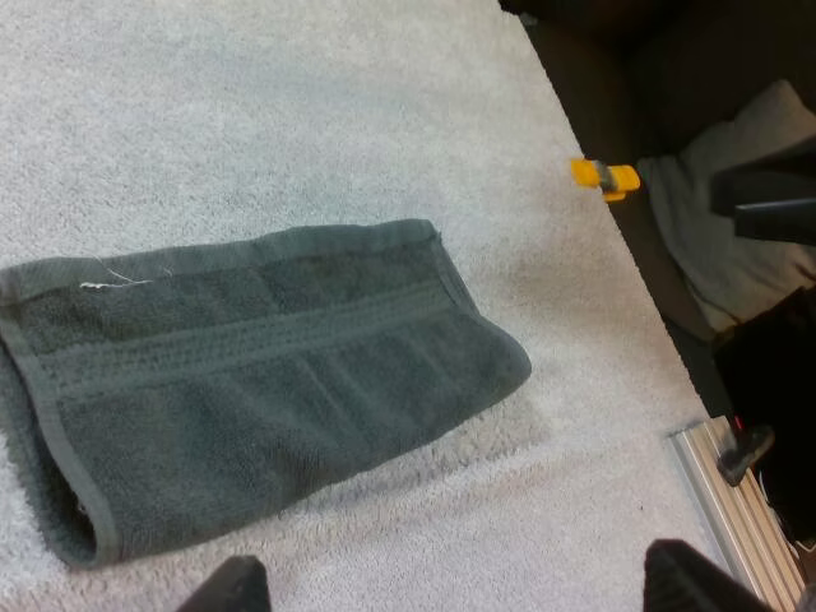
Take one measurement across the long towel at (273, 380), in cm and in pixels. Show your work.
Actual span ≈ 14.4 cm
Edges: (232, 243), (308, 493)
Span in pixels = √((308 − 232)² + (493 − 243)²) = 261 px
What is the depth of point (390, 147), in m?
0.553
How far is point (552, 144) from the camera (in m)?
0.690
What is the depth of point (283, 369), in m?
0.393
